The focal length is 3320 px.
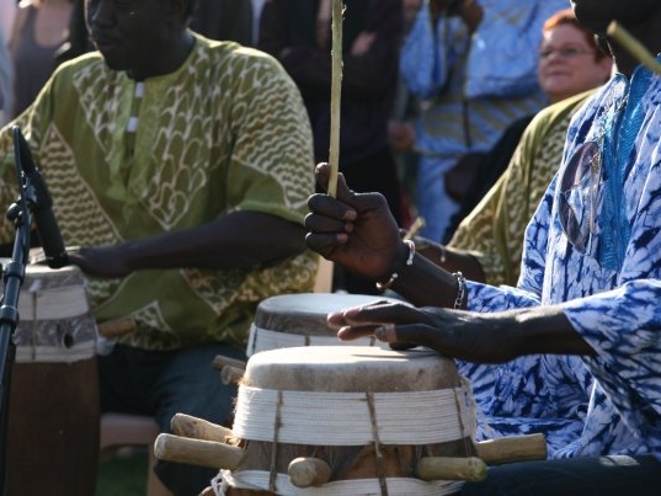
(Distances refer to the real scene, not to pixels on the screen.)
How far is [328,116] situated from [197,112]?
4964mm

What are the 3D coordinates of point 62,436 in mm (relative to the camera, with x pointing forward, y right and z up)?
(8569, -693, -486)

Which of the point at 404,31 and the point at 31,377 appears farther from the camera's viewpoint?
the point at 404,31

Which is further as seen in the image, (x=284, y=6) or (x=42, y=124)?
(x=284, y=6)

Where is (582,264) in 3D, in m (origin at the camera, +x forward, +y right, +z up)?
(6.29, 0.48, -0.03)

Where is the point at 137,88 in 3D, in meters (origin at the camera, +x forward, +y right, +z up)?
(9.91, -0.58, 0.48)

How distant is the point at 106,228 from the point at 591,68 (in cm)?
235

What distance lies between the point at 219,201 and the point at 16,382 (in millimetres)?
1502

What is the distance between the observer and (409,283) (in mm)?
6664

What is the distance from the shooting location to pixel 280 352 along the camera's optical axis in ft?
18.9

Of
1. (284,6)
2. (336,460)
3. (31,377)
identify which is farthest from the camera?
(284,6)

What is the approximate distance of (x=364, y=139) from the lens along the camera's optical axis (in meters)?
14.8

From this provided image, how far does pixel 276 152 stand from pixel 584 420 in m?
2.97

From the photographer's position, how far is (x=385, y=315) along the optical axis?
5.57 metres

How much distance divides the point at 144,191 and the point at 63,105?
1.77ft

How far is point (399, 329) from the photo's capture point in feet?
18.0

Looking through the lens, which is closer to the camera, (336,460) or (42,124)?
(336,460)

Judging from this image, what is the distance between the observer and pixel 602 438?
620cm

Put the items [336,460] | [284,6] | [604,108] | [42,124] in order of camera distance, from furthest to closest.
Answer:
[284,6], [42,124], [604,108], [336,460]

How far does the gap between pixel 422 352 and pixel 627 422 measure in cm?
49

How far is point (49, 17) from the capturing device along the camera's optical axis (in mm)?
15232

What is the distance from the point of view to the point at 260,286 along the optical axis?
31.5 ft

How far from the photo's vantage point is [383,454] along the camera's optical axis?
5.44 m
